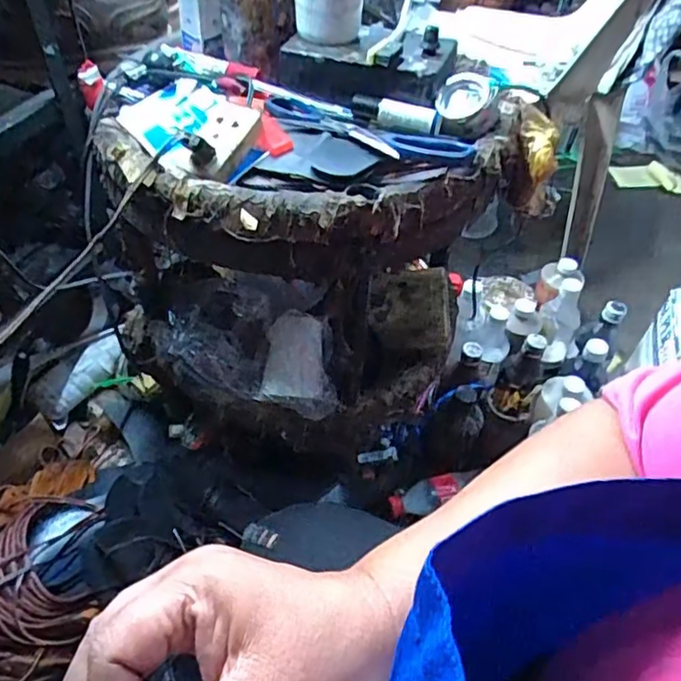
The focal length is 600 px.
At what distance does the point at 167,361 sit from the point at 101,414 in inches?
11.89

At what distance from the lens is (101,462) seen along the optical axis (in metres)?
0.925

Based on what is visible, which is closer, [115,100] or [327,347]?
[115,100]

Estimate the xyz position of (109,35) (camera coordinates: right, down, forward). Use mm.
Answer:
(-265, -348, 673)

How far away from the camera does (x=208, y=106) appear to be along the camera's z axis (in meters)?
0.549

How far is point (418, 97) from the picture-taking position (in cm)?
54.8

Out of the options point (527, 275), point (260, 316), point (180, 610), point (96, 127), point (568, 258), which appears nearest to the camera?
point (180, 610)

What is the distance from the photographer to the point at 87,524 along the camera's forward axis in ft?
2.614

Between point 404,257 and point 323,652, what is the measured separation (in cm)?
35.7

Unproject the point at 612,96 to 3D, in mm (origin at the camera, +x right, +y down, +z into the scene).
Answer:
(439, -395, 984)

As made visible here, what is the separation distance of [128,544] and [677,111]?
1.523 metres

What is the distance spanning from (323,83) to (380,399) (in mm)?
336

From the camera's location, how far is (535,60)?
43.73 inches

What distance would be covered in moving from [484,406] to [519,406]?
55 millimetres

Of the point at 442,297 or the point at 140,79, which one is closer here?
the point at 140,79

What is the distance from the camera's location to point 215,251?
1.639 ft

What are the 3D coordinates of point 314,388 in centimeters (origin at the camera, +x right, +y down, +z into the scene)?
(-2.7, 4.9, 61.3)

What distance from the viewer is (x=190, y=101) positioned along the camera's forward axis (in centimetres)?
54.1

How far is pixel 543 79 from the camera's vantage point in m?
1.079

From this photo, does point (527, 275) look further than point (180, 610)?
Yes

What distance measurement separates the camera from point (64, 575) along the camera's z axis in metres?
0.726

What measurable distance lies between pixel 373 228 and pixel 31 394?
651 mm

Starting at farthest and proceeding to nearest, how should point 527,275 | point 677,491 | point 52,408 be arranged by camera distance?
point 527,275 → point 52,408 → point 677,491
